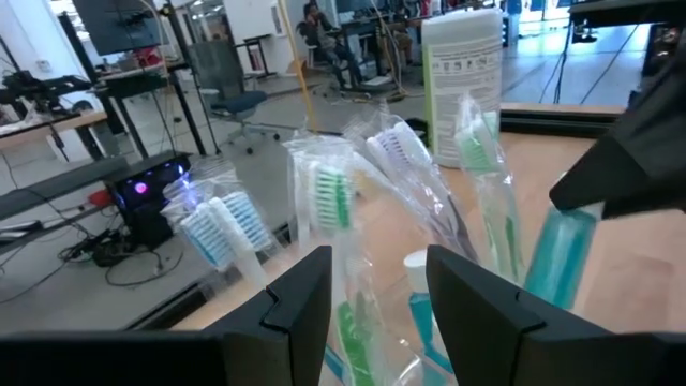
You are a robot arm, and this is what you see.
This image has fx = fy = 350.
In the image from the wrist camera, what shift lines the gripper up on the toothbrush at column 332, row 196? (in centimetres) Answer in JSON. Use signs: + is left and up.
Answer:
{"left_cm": 1.5, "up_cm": 1.5}
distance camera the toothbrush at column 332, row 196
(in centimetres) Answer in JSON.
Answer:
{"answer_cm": 11.9}
